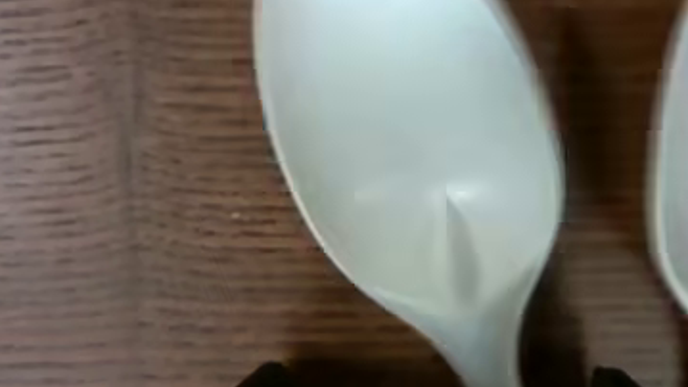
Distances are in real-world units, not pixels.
distance between the spot at (20, 22) and the spot at (520, 284) - 3.2 inches
distance between the spot at (313, 311) and the spot at (418, 282) - 0.8 inches
distance between the spot at (365, 33) and the spot at (575, 140) - 1.5 inches
the spot at (313, 311) depth estimate - 3.9 inches
the spot at (418, 282) camera range - 3.5 inches
